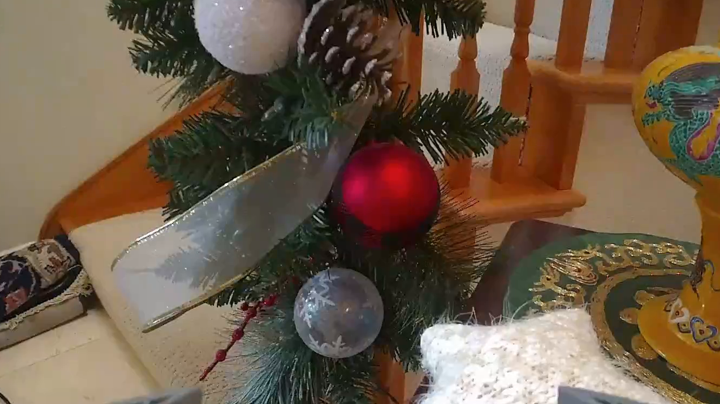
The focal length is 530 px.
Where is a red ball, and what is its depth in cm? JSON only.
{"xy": [387, 197], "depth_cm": 35.9}
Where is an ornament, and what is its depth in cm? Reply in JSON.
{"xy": [247, 7], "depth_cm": 28.7}
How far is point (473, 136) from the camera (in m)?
0.408
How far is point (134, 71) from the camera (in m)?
1.568
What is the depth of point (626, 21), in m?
0.826
